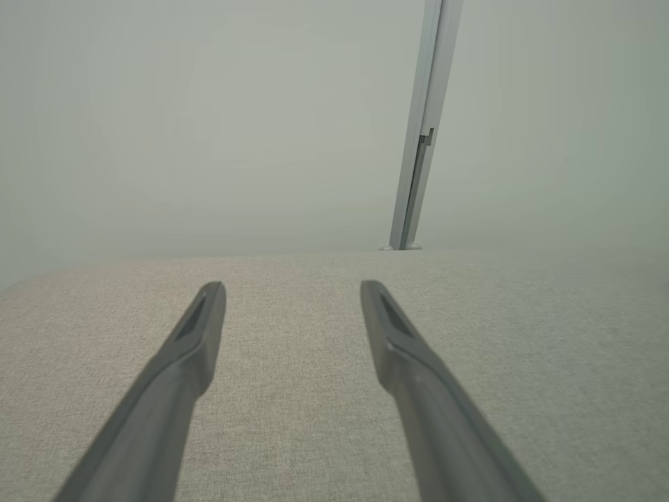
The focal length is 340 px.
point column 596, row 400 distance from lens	10.6 in
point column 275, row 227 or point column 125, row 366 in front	point column 125, row 366
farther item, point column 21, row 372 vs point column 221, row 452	point column 21, row 372
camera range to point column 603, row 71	29.6 in
